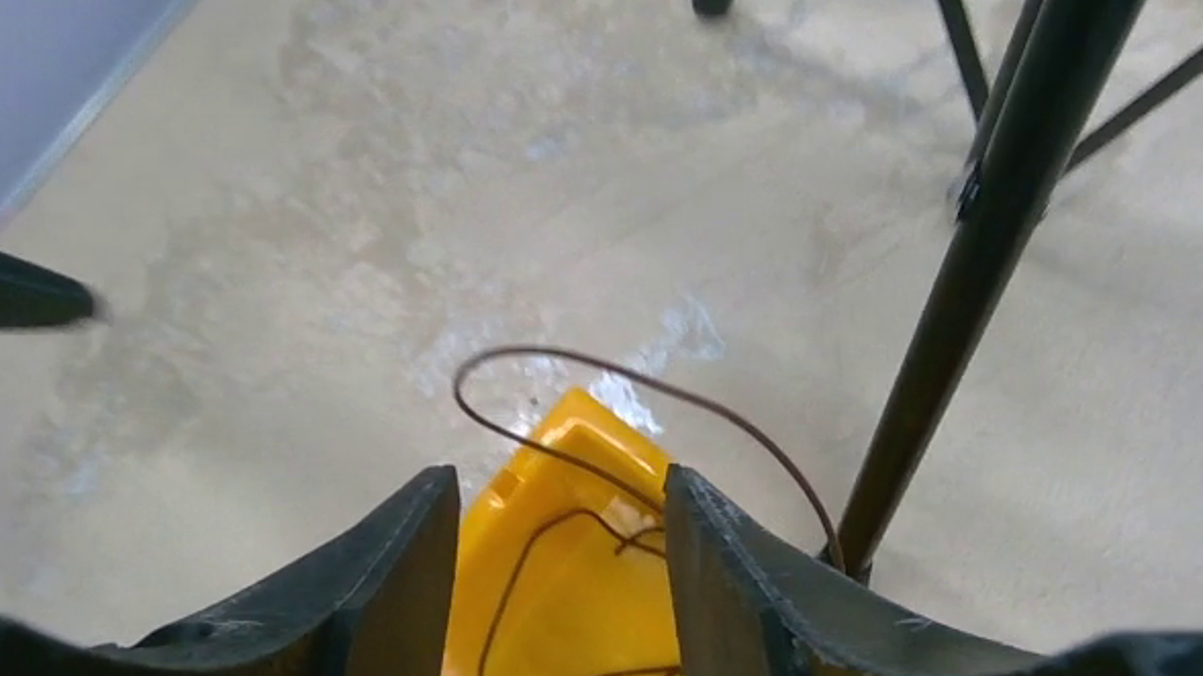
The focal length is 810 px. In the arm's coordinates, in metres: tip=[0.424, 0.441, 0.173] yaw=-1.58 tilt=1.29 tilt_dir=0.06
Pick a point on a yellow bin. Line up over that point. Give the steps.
Yellow bin: at (587, 609)
Going straight down, the gripper lands at: (666, 601)
Gap right in the picture ≈ -0.028 m
Gap up in the picture ≈ -0.001 m
Picture right, in the arm's axes = (cos(yaw), sin(yaw)) = (cos(-1.58), sin(-1.58)) = (-0.009, -1.000)
Picture up, in the arm's axes = (-sin(yaw), cos(yaw)) = (1.000, -0.009)
Move = gap right × picture right + gap up × picture up = -0.028 × (-0.009, -1.000) + (-0.001) × (1.000, -0.009) = (-0.001, 0.028) m
Target = tip + move = (0.424, 0.441) + (-0.001, 0.028) = (0.423, 0.469) m
Distance to move = √((-0.001)² + 0.028²) = 0.028 m
Lined up already (within 0.02 m)? 0.028 ≥ 0.02, so no
